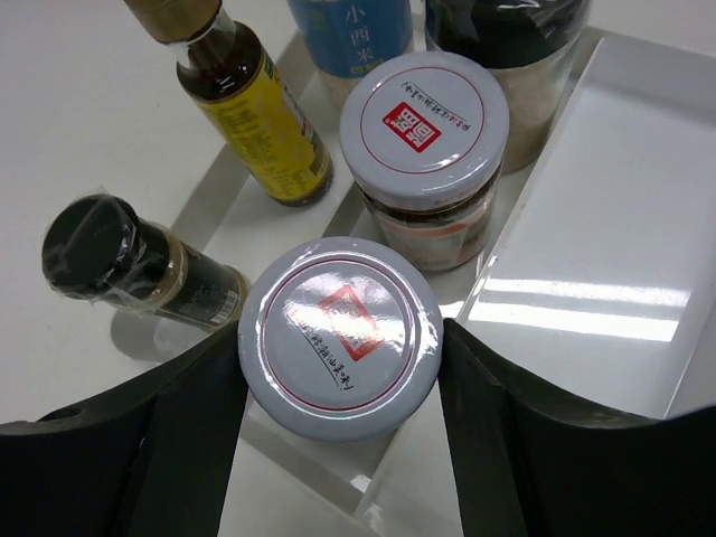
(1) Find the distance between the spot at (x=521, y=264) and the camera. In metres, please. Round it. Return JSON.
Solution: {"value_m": 0.23}
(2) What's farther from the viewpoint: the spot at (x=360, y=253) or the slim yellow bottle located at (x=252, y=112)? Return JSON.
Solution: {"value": "slim yellow bottle located at (x=252, y=112)"}
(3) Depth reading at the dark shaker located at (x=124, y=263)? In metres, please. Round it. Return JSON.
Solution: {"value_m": 0.16}
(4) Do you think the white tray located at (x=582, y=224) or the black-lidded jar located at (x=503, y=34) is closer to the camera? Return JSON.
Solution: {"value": "black-lidded jar"}
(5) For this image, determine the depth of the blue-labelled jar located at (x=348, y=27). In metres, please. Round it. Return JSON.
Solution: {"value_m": 0.20}
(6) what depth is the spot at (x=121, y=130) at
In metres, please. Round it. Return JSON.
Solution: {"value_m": 0.32}
